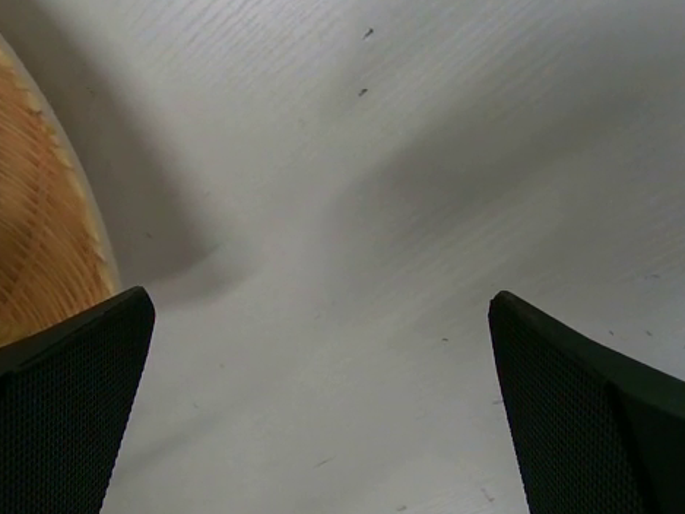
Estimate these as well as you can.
the spot at pixel (114, 481) or the spot at pixel (595, 28) in front:
the spot at pixel (595, 28)
the spot at pixel (142, 333) depth (from camera):
14.6 centimeters
camera depth of the spot at pixel (294, 330):
28.2 centimeters
the spot at pixel (200, 57) depth (from camera):
22.5 centimeters
